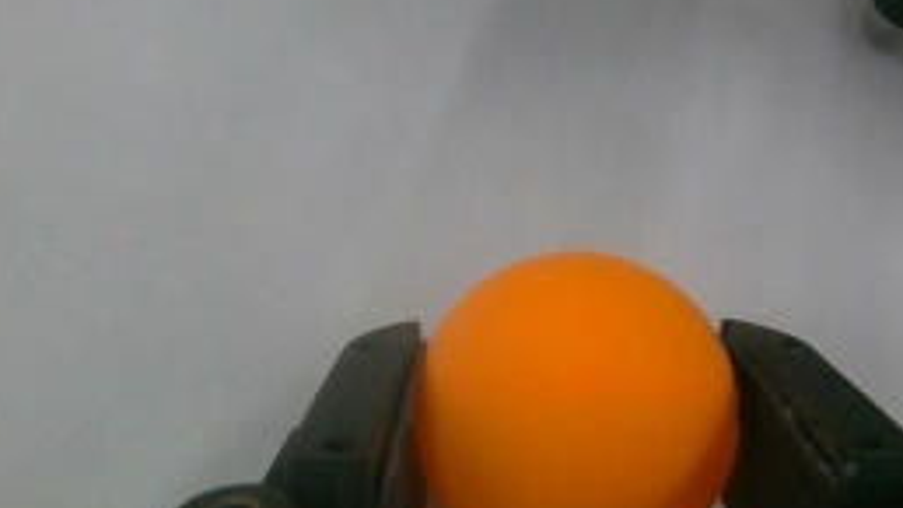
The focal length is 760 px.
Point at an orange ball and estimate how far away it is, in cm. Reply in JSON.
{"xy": [575, 418], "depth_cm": 7.4}
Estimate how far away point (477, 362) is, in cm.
8.1
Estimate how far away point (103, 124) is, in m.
0.139
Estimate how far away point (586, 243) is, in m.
0.139
